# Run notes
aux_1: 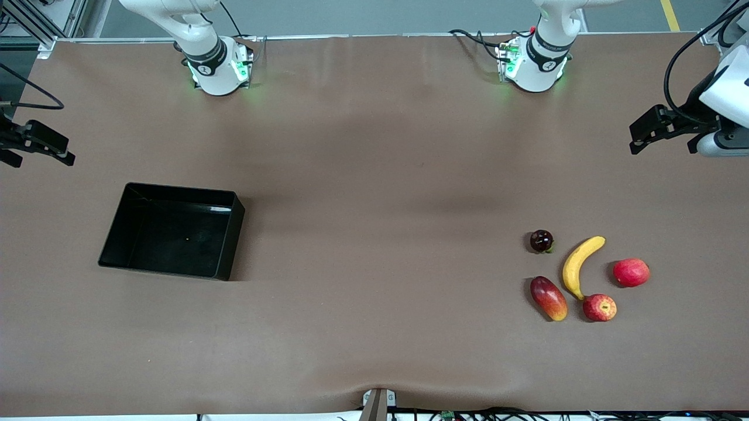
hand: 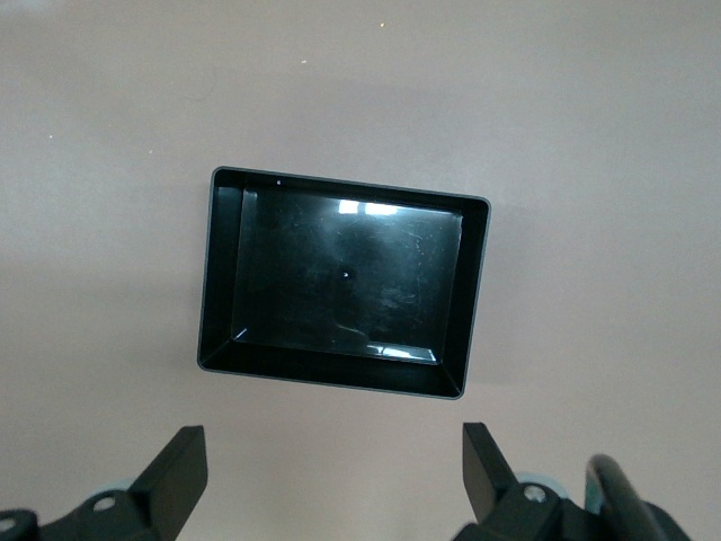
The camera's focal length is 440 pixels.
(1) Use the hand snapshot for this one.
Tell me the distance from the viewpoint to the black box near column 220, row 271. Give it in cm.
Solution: about 54.1 cm
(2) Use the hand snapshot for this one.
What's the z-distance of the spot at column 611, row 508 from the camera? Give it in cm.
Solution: about 9.7 cm
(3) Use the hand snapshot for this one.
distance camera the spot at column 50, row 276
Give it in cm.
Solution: about 61.1 cm
